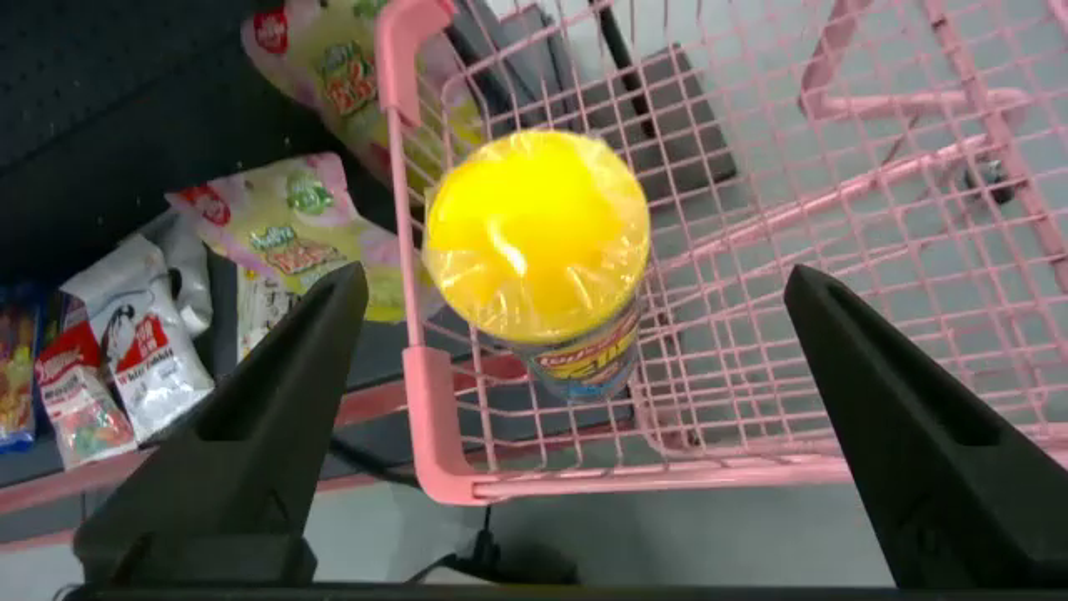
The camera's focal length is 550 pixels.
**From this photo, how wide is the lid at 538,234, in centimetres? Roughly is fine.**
~7 cm

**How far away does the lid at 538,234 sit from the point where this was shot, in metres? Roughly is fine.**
~0.17 m

